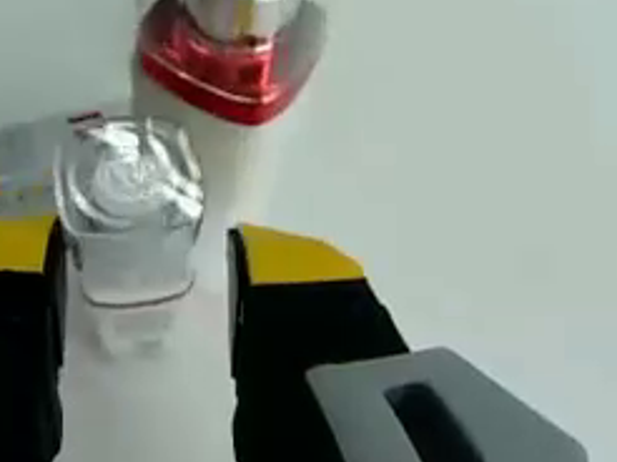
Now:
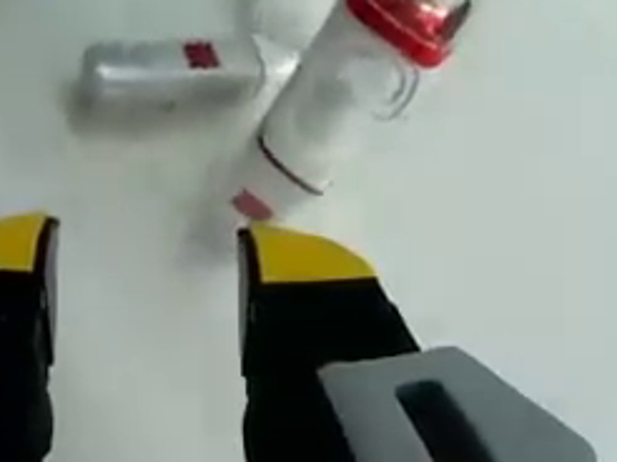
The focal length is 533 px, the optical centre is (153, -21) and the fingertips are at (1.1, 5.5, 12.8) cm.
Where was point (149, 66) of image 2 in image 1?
[27, 148]
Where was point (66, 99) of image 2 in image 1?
out of view
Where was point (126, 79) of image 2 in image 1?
[3, 165]
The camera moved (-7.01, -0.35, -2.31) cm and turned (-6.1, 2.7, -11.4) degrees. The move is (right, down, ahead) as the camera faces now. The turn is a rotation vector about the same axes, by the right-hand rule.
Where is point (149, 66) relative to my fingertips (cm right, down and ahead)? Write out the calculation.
Match in image 1: (27, 148)
Lens distortion: small
With the camera's turn undone = (27, 148) rotated by (6.1, -2.7, 11.4) degrees = (-21, 60)
Shift in x = -21 - 149 = -170 px
Pixels from centre = -21 - 153 = -174 px
Depth = (focal length * move right - pixels from centre * move ahead) / shift = (533 * (-7.01) - (-174) * (-2.31)) / (-170) = (-3736.33 - 401.94) / (-170) = -4138.27 / (-170) = 24.3 cm
Right of the camera = (x - centre x) * depth / focal length = (149 - 153) * 24.3 / 533 = -0.2 cm
Down from the camera = (y - centre y) * depth / focal length = (66 - (-21)) * 24.3 / 533 = 4.0 cm
From the fingertips = (right, down, depth) - fingertips = (-0.2, 4.0, 24.3) - (1.1, 5.5, 12.8) = (-1.3, -1.5, 11.5) cm
If I closed now, would that point be between the fingertips? no
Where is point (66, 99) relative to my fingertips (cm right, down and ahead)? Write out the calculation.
Match in image 1: out of view, so can't triangulate
Depth ~ 24.7 cm
Right of the camera ~ -4.2 cm
Down from the camera ~ 5.7 cm
From the fingertips = (right, down, depth) - fingertips = (-4.2, 5.7, 24.7) - (1.1, 5.5, 12.8) = (-5.3, 0.2, 11.9) cm
If I closed now, would that point be between the fingertips? no
